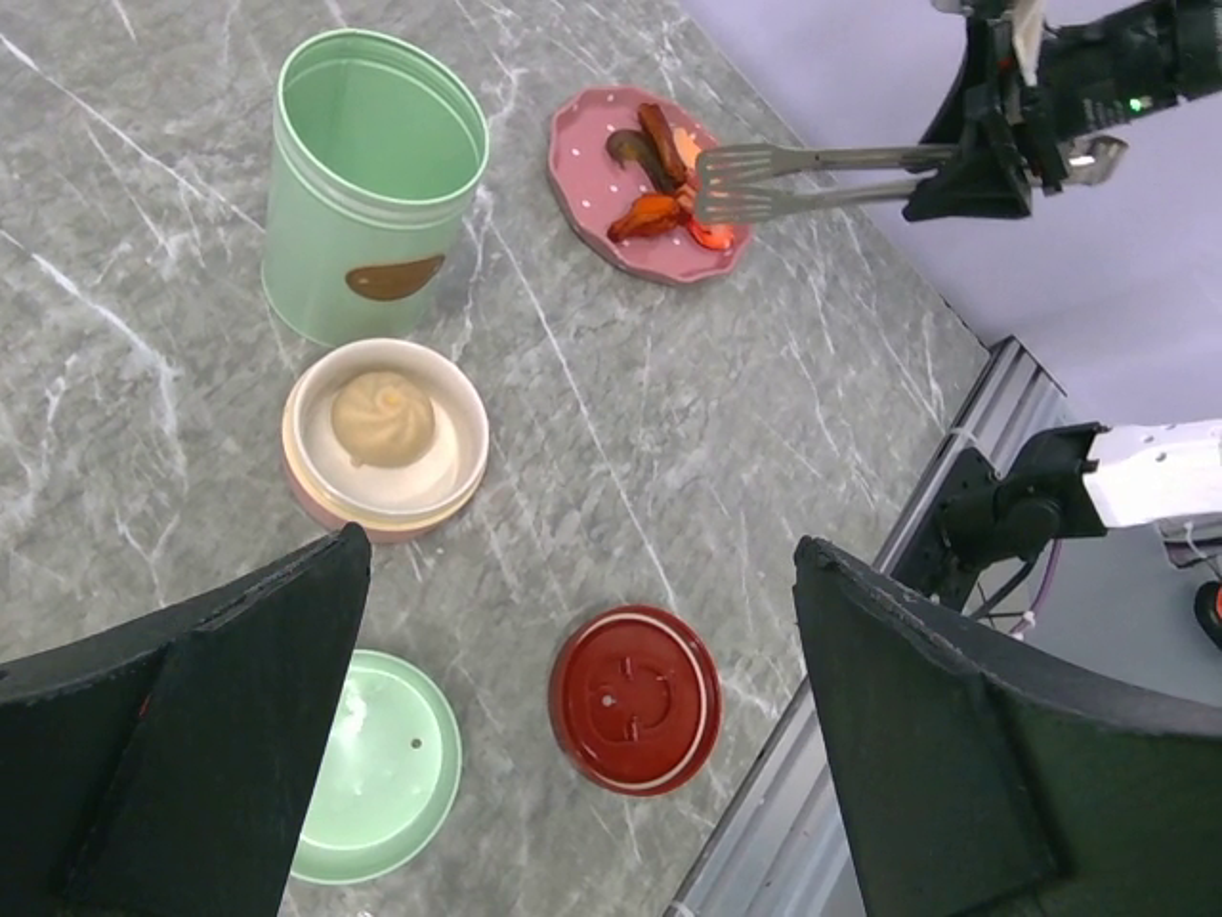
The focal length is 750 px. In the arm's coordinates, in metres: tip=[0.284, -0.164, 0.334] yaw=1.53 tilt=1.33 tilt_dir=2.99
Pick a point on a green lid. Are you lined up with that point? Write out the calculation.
Green lid: at (392, 763)
Spot straight below the gripper: (365, 702)
Gap right in the picture ≈ 0.018 m
Gap up in the picture ≈ -0.029 m
Picture right, in the arm's axes = (cos(yaw), sin(yaw)) = (cos(1.53), sin(1.53)) = (0.041, 0.999)
Picture up, in the arm's axes = (-sin(yaw), cos(yaw)) = (-0.999, 0.041)
Move = gap right * picture right + gap up * picture up = 0.018 * (0.041, 0.999) + (-0.029) * (-0.999, 0.041) = (0.030, 0.017) m
Target = tip + move = (0.284, -0.164) + (0.030, 0.017) = (0.314, -0.147) m
Distance to move = sqrt(0.030^2 + 0.017^2) = 0.034 m
Lined up (within 0.02 m)? 0.034 >= 0.02, so no
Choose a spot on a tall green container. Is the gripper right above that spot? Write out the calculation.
Tall green container: at (379, 157)
Spot straight below the gripper: (365, 702)
Gap right in the picture ≈ -0.047 m
Gap up in the picture ≈ 0.305 m
Picture right, in the arm's axes = (cos(yaw), sin(yaw)) = (cos(1.53), sin(1.53)) = (0.041, 0.999)
Picture up, in the arm's axes = (-sin(yaw), cos(yaw)) = (-0.999, 0.041)
Move = gap right * picture right + gap up * picture up = -0.047 * (0.041, 0.999) + 0.305 * (-0.999, 0.041) = (-0.307, -0.034) m
Target = tip + move = (0.284, -0.164) + (-0.307, -0.034) = (-0.023, -0.198) m
Distance to move = sqrt((-0.307)^2 + (-0.034)^2) = 0.309 m
Lined up (within 0.02 m)? 0.309 >= 0.02, so no
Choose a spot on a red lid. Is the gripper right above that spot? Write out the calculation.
Red lid: at (634, 677)
Spot straight below the gripper: (365, 702)
Gap right in the picture ≈ 0.169 m
Gap up in the picture ≈ 0.029 m
Picture right, in the arm's axes = (cos(yaw), sin(yaw)) = (cos(1.53), sin(1.53)) = (0.041, 0.999)
Picture up, in the arm's axes = (-sin(yaw), cos(yaw)) = (-0.999, 0.041)
Move = gap right * picture right + gap up * picture up = 0.169 * (0.041, 0.999) + 0.029 * (-0.999, 0.041) = (-0.022, 0.170) m
Target = tip + move = (0.284, -0.164) + (-0.022, 0.170) = (0.262, 0.006) m
Distance to move = sqrt((-0.022)^2 + 0.170^2) = 0.171 m
Lined up (within 0.02 m)? 0.171 >= 0.02, so no
